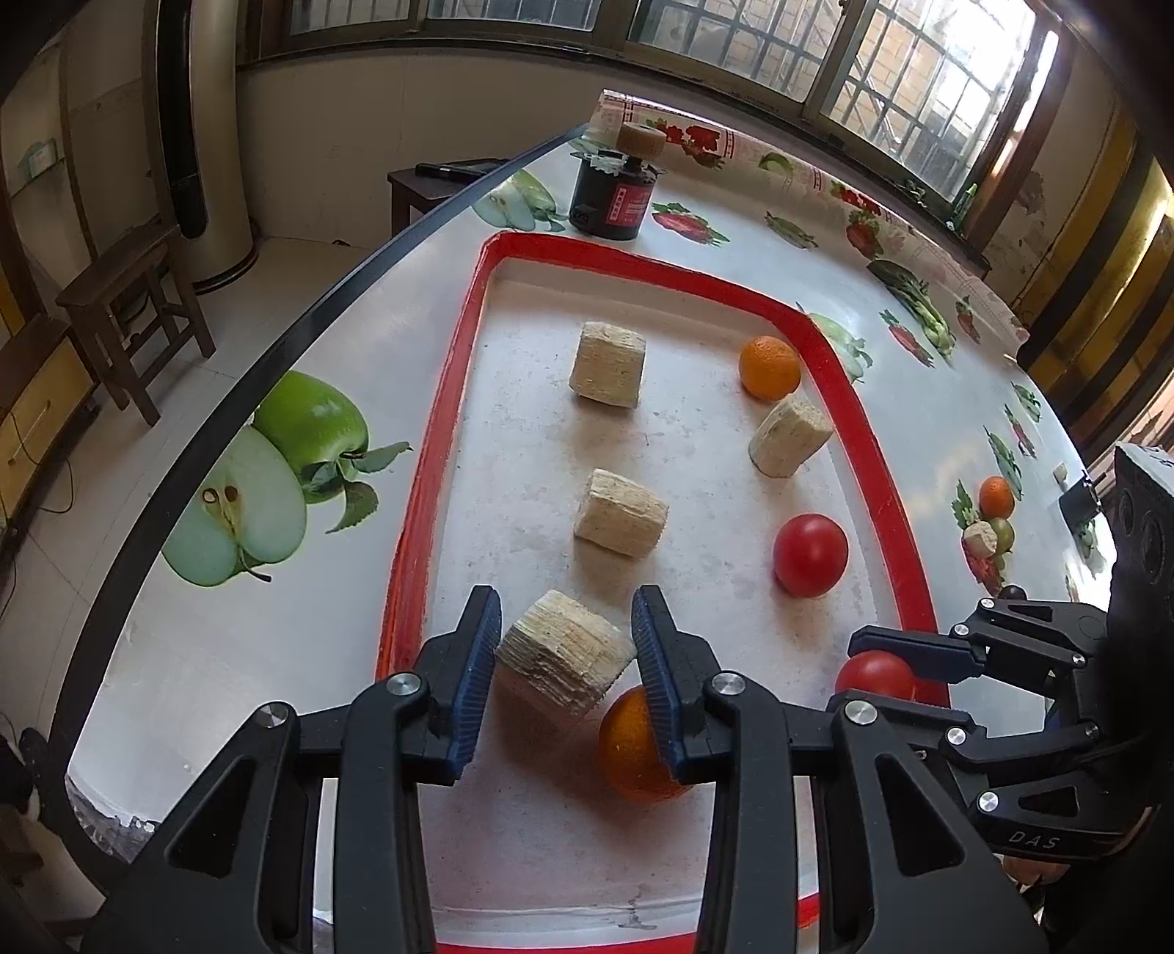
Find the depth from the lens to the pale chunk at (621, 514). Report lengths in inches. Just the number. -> 5.6
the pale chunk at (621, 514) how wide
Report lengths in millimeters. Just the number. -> 27
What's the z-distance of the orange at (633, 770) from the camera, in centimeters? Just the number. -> 9.4
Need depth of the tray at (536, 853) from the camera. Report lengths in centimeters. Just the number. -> 9.8
